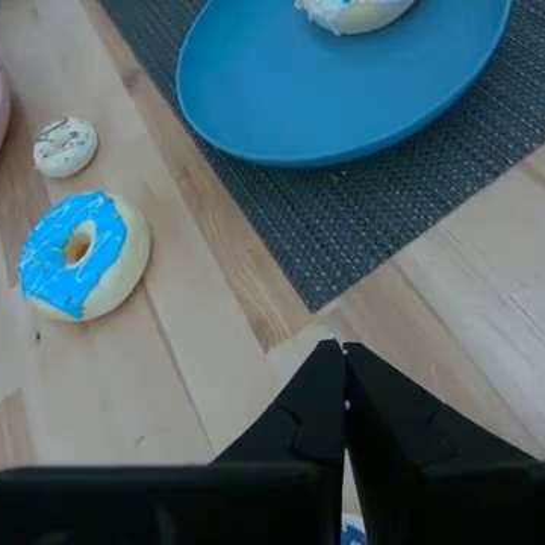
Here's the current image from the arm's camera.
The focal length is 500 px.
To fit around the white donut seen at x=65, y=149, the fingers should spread 0.049 metres.
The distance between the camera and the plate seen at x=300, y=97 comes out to 0.303 metres.
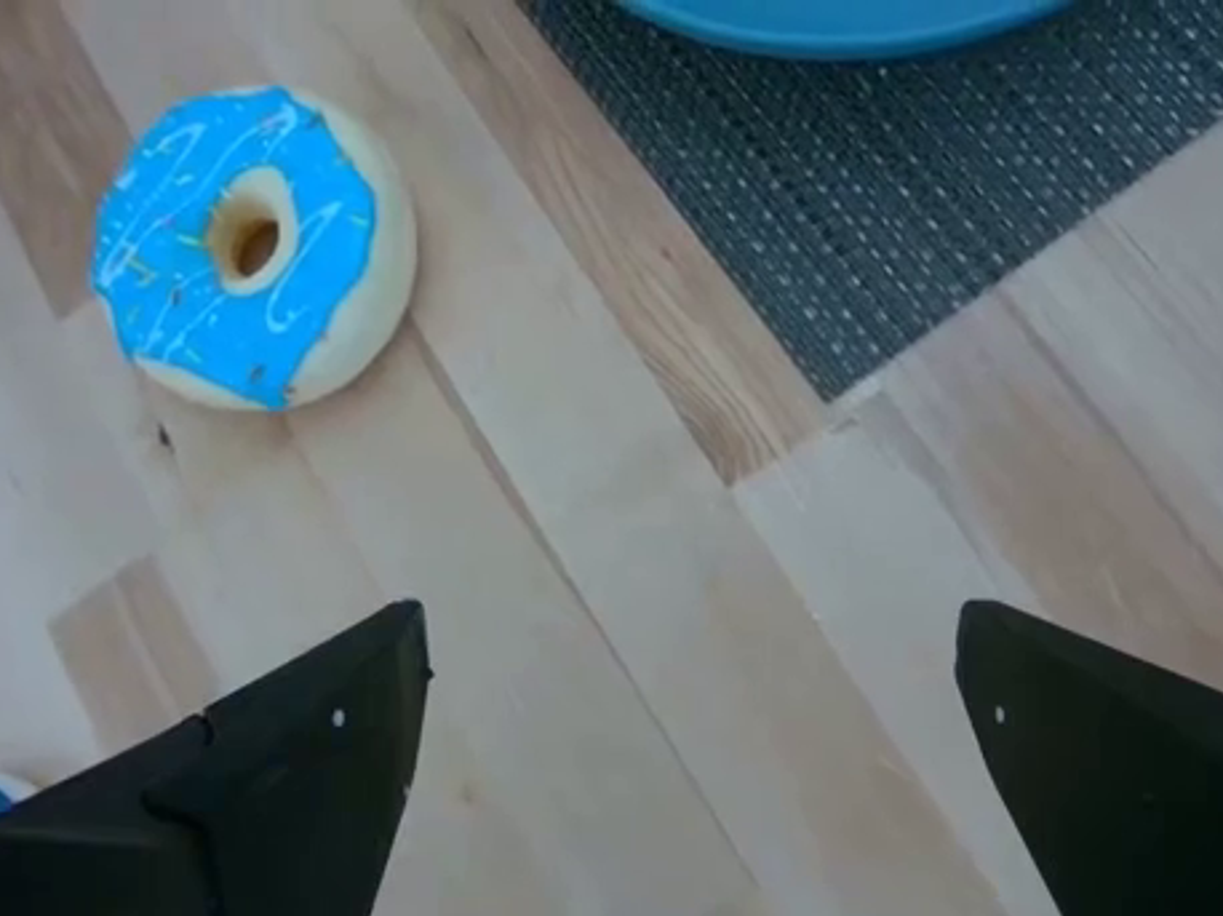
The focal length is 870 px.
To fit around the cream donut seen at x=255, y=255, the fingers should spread 0.078 metres.
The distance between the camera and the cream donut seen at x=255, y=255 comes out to 0.223 metres.
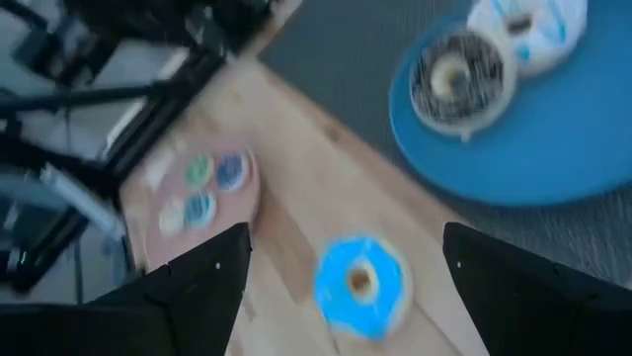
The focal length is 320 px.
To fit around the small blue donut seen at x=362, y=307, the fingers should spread 0.078 metres.
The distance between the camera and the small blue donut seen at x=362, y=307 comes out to 0.241 metres.
